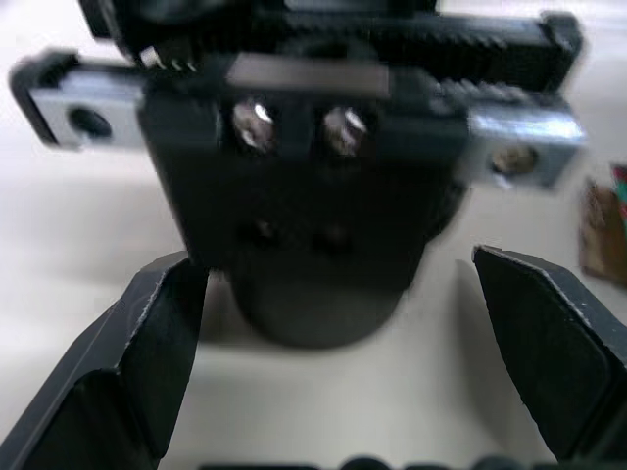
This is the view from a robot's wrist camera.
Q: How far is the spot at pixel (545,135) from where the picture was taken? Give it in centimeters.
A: 5.2 cm.
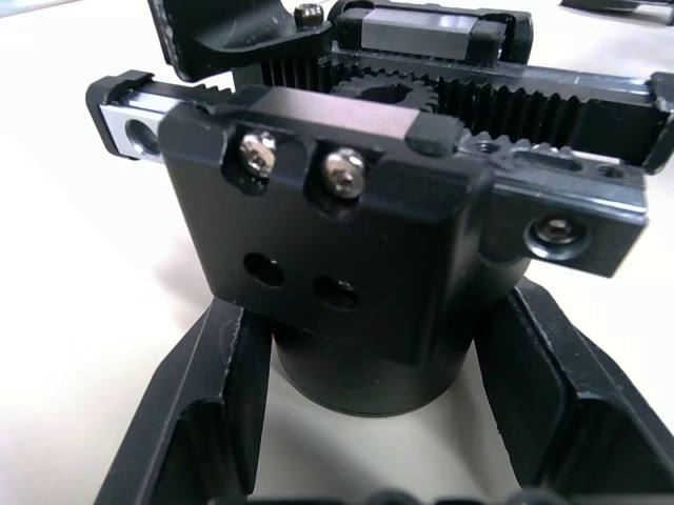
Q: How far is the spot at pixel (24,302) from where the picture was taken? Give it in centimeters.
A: 11.2 cm.
